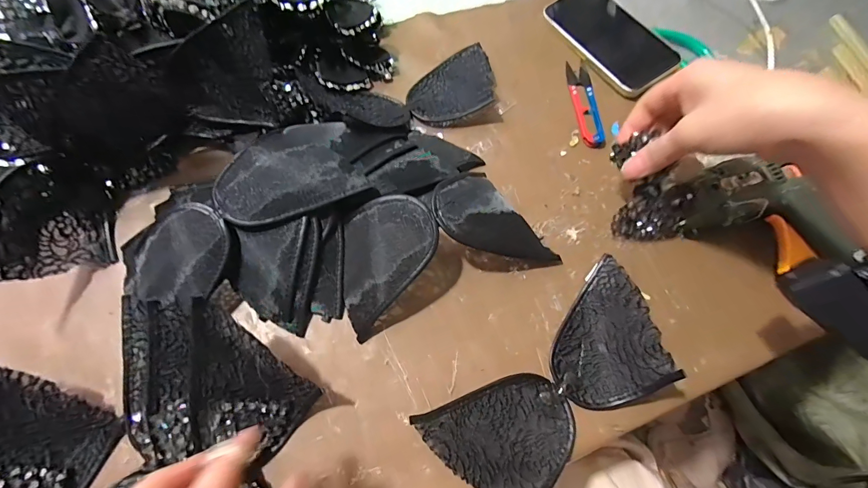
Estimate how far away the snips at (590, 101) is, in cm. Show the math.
Edges: (567, 61), (590, 148)
True size ≈ 9.6 cm
Size in the image = sqrt((590 - 567)^2 + (148 - 61)^2) = 90 px
Focal length ≈ 380 px
Distance from the camera = focal length * true size / size in the image = 380 * 9.6 / 90 = 40.5 cm
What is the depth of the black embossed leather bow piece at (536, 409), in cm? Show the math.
Edges: (453, 473), (649, 310)
True size ≈ 18.8 cm
Size in the image = sqrt((649 - 453)^2 + (473 - 310)^2) = 255 px
Distance from the camera = focal length * true size / size in the image = 380 * 18.8 / 255 = 28.0 cm
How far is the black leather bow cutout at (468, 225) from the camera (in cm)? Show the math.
Edges: (357, 340), (560, 258)
True size ≈ 18.4 cm
Size in the image = sqrt((560 - 357)^2 + (340 - 258)^2) = 219 px
Distance from the camera = focal length * true size / size in the image = 380 * 18.4 / 219 = 31.9 cm
